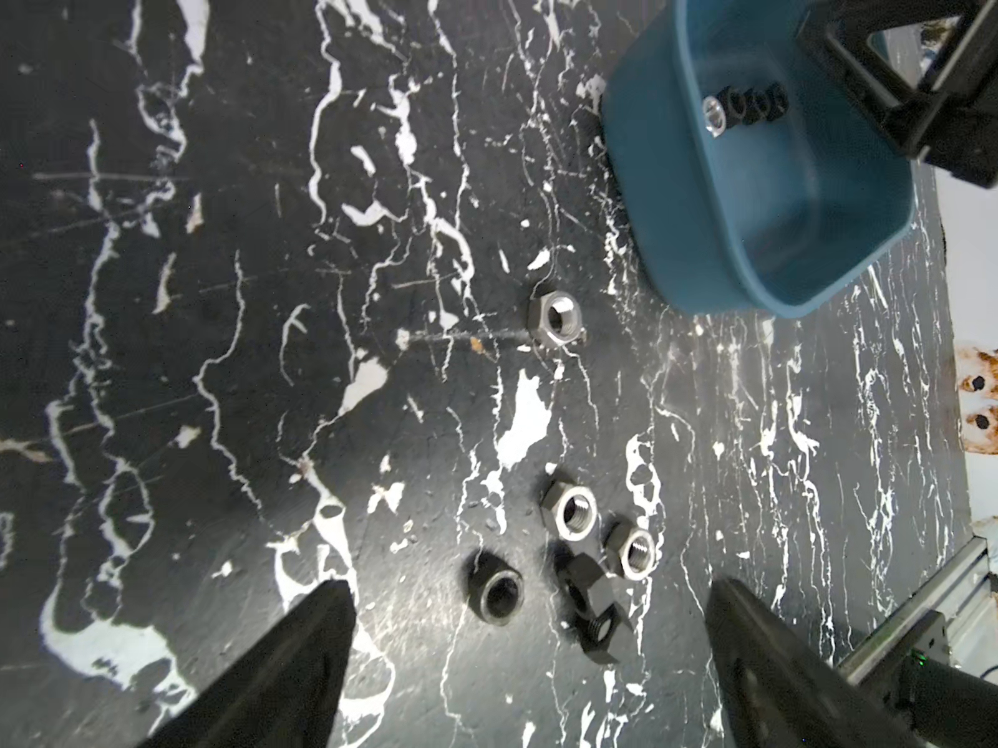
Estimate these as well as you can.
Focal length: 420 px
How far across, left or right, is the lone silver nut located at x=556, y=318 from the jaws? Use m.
Right by 0.01 m.
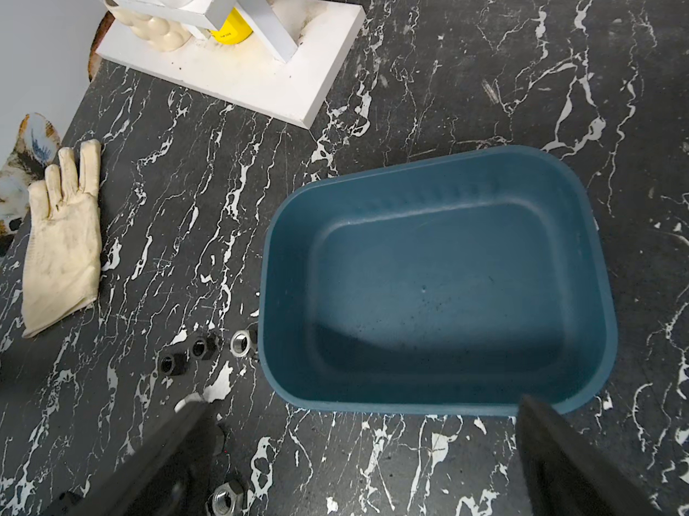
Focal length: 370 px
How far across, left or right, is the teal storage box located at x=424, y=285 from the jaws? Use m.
Right by 0.05 m.
